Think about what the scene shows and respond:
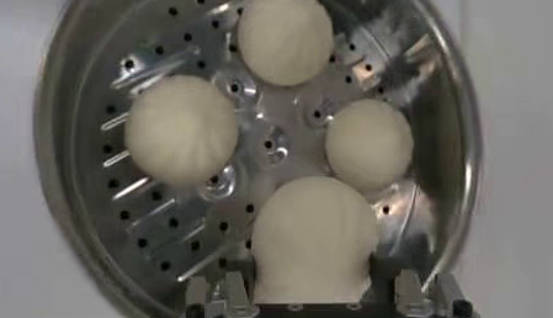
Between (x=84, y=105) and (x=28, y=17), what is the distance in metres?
0.22

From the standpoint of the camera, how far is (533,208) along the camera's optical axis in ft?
1.53

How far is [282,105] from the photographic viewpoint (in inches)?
13.28

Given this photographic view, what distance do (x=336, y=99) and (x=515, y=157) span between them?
0.29m

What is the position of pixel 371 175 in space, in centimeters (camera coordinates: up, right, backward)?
(-1.3, 7.6, -32.1)

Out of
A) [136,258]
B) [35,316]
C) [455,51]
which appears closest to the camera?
[136,258]

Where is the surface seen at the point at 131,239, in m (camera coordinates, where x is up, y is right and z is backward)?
(-0.057, -0.101, -0.287)

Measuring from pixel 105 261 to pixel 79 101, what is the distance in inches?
4.43

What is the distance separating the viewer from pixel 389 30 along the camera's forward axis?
1.114 ft

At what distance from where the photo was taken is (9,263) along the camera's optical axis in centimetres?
39.5

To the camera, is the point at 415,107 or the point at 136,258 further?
the point at 415,107

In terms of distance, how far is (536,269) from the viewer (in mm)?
443

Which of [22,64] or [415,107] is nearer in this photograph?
[415,107]

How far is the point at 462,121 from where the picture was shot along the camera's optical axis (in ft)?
1.03

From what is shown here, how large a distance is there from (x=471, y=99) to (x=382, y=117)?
0.07m

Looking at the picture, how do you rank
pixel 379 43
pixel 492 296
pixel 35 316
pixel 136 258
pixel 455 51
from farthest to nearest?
pixel 492 296 → pixel 35 316 → pixel 379 43 → pixel 455 51 → pixel 136 258

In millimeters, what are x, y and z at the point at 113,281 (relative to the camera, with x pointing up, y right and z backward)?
(-69, -91, -230)

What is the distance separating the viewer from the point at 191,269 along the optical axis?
11.72 inches

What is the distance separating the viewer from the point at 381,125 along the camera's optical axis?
318 millimetres

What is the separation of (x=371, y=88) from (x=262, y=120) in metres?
0.10

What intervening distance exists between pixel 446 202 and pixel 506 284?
0.770ft

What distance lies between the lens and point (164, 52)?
317 millimetres

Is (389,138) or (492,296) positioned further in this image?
(492,296)
